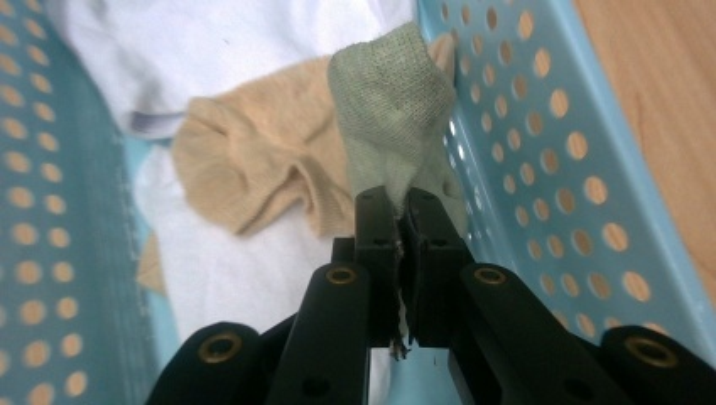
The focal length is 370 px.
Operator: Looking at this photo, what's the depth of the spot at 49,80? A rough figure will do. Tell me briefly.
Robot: 175 millimeters, roughly.
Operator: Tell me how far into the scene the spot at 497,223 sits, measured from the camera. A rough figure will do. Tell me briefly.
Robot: Depth: 175 millimeters.
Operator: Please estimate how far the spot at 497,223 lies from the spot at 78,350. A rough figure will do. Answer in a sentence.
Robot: The distance is about 189 millimeters.
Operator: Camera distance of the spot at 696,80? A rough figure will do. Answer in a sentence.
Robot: The depth is 197 millimeters.
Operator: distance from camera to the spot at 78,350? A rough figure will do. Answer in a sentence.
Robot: The camera is 149 millimeters from the spot at 78,350.
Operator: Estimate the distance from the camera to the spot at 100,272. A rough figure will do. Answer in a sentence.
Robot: It's about 169 millimeters away.
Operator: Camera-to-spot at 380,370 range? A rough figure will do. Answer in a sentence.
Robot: It's roughly 147 millimeters from the lens.
